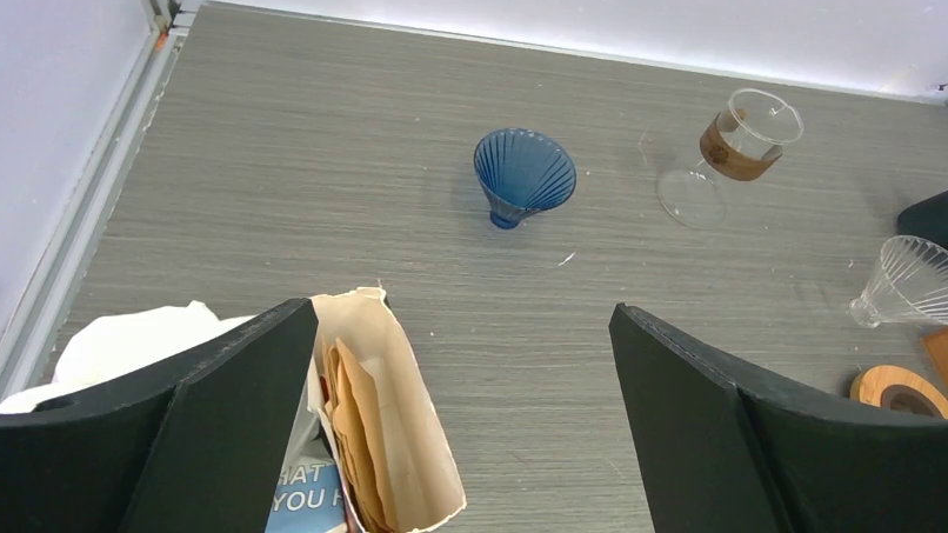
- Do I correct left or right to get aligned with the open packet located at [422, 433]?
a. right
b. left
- b. left
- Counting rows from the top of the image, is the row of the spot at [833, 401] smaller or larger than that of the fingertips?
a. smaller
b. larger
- b. larger
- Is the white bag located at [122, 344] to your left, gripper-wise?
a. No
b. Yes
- b. Yes
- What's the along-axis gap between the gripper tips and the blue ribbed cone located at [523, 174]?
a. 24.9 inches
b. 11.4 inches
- b. 11.4 inches
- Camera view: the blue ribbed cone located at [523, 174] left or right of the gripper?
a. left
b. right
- b. right
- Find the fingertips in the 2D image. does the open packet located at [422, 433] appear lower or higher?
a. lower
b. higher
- a. lower
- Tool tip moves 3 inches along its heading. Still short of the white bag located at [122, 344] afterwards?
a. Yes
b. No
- a. Yes
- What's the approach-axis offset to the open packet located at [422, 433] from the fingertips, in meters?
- 0.022 meters.
